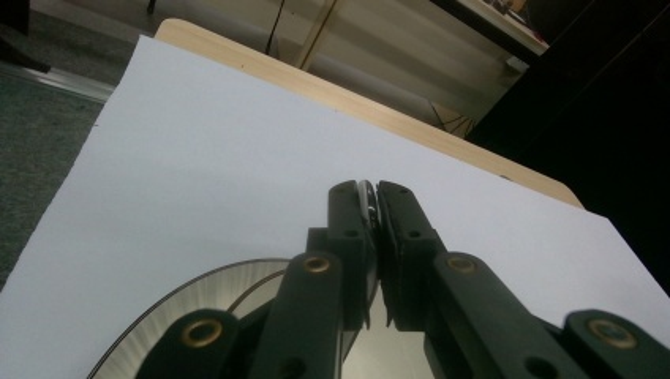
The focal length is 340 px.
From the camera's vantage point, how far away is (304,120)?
0.353m

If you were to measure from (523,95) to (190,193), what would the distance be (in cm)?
152.0

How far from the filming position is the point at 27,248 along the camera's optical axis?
16.8cm

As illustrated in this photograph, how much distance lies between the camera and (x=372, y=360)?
0.669 ft

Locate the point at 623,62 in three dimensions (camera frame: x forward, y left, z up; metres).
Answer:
(1.247, -1.054, 0.467)

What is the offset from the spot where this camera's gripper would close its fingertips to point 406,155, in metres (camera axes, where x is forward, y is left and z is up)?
(0.303, -0.077, 0.049)

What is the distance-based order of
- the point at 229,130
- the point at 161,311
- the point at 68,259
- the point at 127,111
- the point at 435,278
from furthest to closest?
the point at 229,130, the point at 127,111, the point at 68,259, the point at 161,311, the point at 435,278

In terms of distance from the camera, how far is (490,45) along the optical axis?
1646mm

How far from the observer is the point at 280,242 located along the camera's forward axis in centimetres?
24.5

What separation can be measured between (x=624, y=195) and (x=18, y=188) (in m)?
1.757

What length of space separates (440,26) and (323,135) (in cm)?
143.8

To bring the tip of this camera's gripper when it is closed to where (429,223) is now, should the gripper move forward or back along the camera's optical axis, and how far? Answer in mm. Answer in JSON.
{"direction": "back", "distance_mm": 29}

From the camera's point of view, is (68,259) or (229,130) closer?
(68,259)

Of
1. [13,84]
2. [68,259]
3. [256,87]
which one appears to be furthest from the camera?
[13,84]

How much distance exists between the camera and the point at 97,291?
0.171 metres

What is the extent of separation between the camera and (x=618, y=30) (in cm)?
119.4

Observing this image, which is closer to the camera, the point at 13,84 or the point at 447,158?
the point at 447,158

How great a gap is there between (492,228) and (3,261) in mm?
909

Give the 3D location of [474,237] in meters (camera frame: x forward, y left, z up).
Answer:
(0.376, -0.153, -0.053)

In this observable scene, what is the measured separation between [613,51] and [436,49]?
26.66 inches

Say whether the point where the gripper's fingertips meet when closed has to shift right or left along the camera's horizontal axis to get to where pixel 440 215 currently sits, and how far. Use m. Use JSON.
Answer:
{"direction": "right", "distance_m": 0.103}

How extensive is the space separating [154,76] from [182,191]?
120 mm

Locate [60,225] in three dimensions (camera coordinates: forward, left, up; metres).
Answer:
(0.182, 0.147, -0.019)

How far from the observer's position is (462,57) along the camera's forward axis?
1680mm

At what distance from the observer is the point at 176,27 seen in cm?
38.2

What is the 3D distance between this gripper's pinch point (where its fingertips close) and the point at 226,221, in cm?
14.7

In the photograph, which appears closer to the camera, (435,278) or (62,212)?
(435,278)
